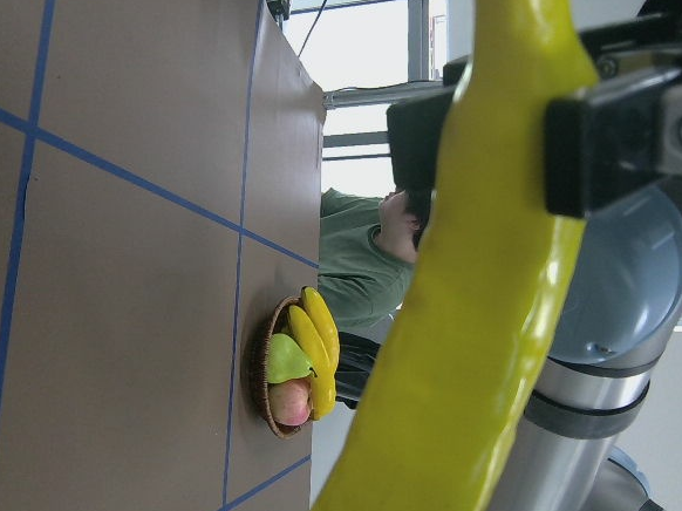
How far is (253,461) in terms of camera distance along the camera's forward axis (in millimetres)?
844

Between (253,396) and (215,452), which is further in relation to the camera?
(253,396)

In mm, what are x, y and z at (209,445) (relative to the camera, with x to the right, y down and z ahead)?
(-172, 249, 710)

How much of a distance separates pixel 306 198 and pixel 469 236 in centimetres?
98.6

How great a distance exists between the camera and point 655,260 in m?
0.198

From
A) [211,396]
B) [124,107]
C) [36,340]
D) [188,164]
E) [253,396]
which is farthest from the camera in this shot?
[253,396]

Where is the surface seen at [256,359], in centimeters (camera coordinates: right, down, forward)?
(-13.0, 15.9, 83.2)

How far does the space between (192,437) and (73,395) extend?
227 millimetres

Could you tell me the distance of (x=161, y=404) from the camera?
60.5cm

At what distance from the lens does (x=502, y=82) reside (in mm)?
131

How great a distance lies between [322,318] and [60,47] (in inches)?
22.78

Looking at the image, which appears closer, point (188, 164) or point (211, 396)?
point (188, 164)

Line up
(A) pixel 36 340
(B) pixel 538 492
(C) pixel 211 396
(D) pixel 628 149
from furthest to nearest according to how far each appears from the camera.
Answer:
(C) pixel 211 396 > (A) pixel 36 340 > (B) pixel 538 492 > (D) pixel 628 149

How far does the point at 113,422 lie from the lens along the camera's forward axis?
0.525 m

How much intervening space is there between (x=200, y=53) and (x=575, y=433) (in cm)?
62.4

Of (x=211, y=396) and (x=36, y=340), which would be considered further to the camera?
(x=211, y=396)

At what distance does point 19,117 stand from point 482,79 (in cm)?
41.0

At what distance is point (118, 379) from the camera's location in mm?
535

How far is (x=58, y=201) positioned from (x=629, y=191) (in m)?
0.454

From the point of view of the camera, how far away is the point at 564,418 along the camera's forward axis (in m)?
0.290

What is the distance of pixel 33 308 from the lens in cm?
43.3

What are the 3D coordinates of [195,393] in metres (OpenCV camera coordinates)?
(-0.182, 0.172, 0.678)

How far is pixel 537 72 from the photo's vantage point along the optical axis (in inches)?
5.00
